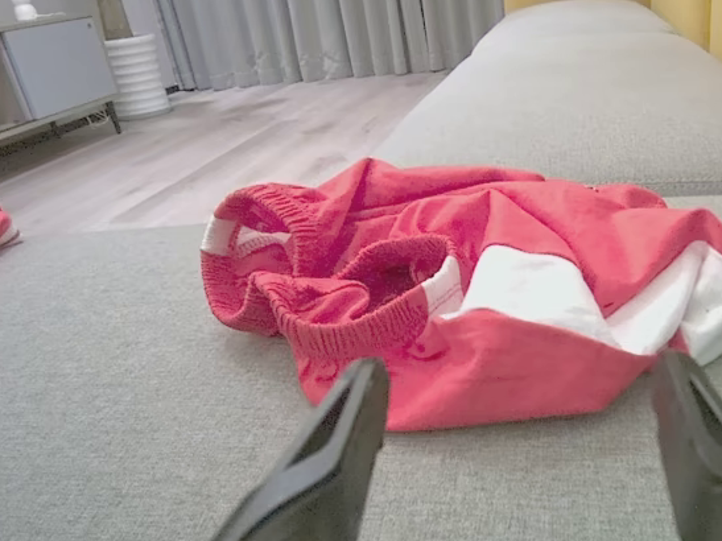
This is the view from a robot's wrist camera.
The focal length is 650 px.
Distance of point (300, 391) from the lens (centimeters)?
29.3

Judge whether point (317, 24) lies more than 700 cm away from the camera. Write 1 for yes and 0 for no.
0

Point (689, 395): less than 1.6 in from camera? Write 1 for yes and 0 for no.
0

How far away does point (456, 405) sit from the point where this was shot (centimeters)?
23.6

